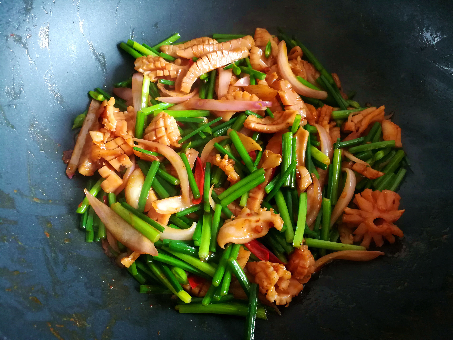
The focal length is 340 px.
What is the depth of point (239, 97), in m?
0.286
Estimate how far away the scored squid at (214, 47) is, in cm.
31.2
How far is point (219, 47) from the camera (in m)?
0.305
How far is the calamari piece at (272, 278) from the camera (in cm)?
24.8
